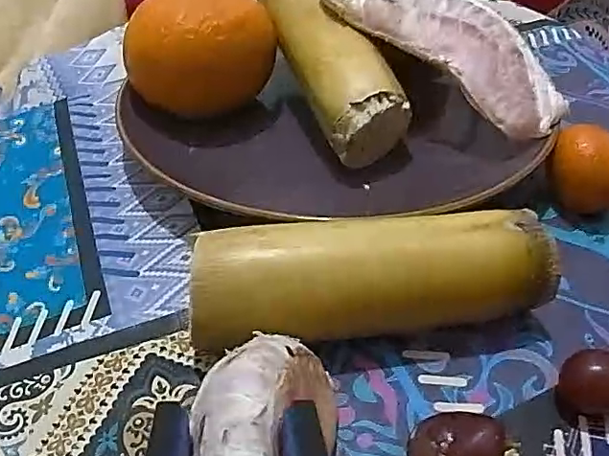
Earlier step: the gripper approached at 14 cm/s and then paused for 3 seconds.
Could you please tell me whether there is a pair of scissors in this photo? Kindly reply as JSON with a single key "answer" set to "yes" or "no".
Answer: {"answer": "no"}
Set the gripper width for the loose yellow stalk at pixel (370, 277): how wide is it?
Answer: approximately 3.4 centimetres
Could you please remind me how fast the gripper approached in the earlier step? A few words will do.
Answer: At 14 cm/s
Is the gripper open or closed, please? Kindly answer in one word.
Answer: Open
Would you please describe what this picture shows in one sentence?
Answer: Orange fruits, thick yellow stalk pieces, pale peeled fruit segments and dark red grape-like fruits are arranged on and around a dark plate on a colourful patterned cloth, with two dark gripper fingers at the bottom edge.
What's the depth to the loose yellow stalk at pixel (370, 277)?
Answer: approximately 16.0 centimetres
